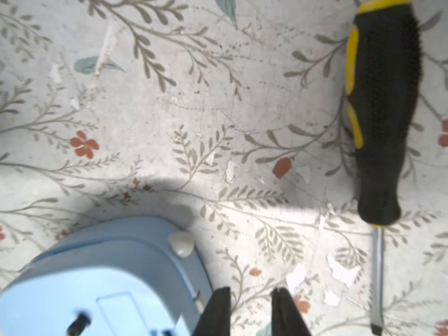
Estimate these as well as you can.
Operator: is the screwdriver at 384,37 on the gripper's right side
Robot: Yes
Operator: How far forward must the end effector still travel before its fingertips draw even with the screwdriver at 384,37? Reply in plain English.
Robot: Along where the gripper points, the separation between its tips and the screwdriver at 384,37 is 3.1 cm.
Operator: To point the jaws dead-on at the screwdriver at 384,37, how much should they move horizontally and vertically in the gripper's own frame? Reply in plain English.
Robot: The in-plane displacement from the gripper axis to the screwdriver at 384,37 amounts to 4.4 cm right and 8.4 cm up.
